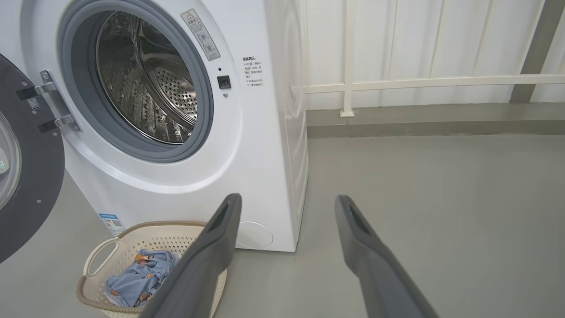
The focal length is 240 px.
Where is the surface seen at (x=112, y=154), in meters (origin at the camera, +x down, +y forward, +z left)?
(-0.010, 0.553, 0.403)

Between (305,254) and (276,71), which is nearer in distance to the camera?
(276,71)

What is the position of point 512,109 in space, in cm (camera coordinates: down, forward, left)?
(-23.6, 111.6, -110.4)

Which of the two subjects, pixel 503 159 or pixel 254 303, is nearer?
pixel 254 303

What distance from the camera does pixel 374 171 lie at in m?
0.92

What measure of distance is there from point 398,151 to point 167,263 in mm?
954

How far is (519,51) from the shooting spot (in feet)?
3.39

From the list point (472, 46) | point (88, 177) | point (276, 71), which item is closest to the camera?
point (276, 71)

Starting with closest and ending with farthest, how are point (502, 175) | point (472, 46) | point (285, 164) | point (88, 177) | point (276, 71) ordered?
point (276, 71) → point (285, 164) → point (88, 177) → point (502, 175) → point (472, 46)

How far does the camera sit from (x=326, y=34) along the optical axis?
1.13 metres

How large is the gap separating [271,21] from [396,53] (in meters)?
1.00

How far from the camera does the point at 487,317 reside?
17.20 inches

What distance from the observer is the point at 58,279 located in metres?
0.63

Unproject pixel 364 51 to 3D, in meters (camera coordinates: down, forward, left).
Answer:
(-0.527, 1.167, -0.397)

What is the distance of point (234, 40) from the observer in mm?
366

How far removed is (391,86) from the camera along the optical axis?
1194 mm

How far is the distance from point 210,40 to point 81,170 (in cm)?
49.3

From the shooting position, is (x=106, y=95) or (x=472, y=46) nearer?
(x=106, y=95)

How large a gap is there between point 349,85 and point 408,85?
292 mm

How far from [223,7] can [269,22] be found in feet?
0.23

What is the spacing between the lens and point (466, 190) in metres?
0.76

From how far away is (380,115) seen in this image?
1.23 meters

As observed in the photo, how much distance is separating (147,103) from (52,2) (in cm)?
28.0
